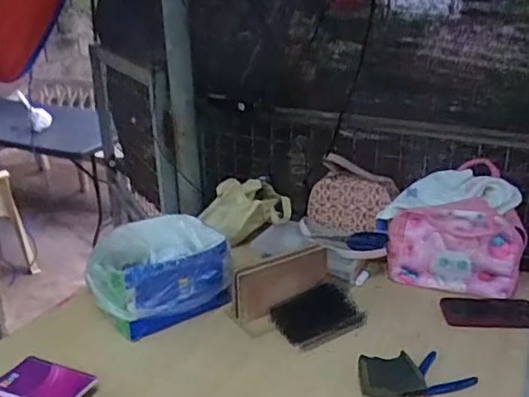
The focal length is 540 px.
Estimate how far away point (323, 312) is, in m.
0.99
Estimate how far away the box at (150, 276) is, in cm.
103.9
